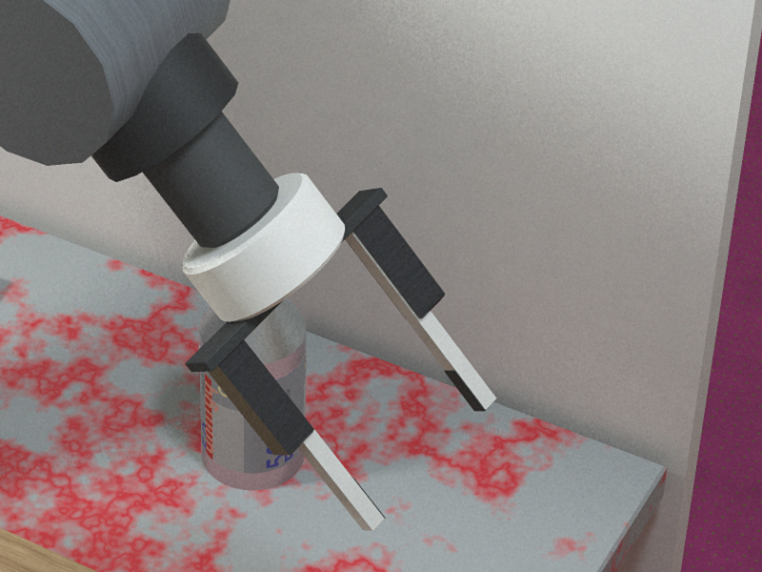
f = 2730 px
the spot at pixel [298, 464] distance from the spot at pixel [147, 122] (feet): 1.5
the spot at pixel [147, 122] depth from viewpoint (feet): 4.1
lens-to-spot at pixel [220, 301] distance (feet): 4.3
